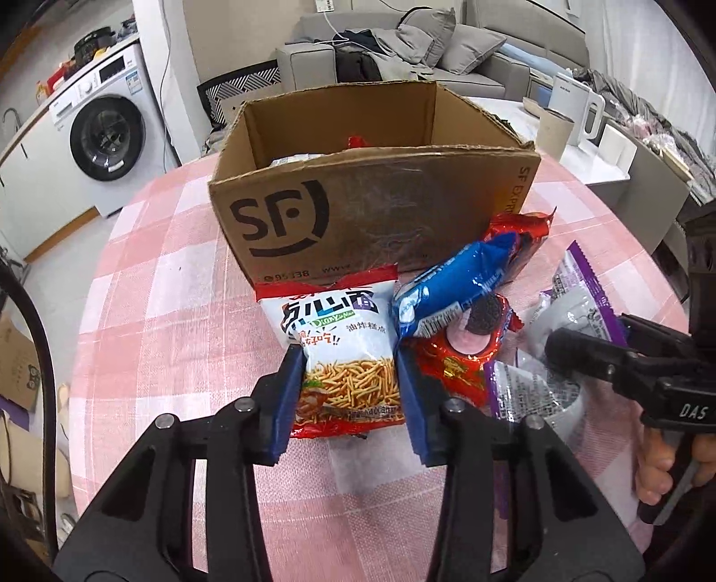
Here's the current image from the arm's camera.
the blue Oreo pack at pixel [452, 287] depth (from camera) (m):
0.14
farther from lens, the noodle snack bag at pixel [345, 354] or the open cardboard SF box at pixel [376, 211]:
open cardboard SF box
Euclidean distance the blue Oreo pack at pixel [452, 287] to the red Oreo pack at pixel [466, 349] (m):
0.04
the surface at [168, 313] depth (from camera) (m):
0.24
farther from lens, the surface at [475, 192] or the pink checked table at pixel [179, 323]:
pink checked table at pixel [179, 323]
distance from camera to the sofa at pixel [312, 66] (m):
1.10
the surface at [114, 271] depth (m):
0.28
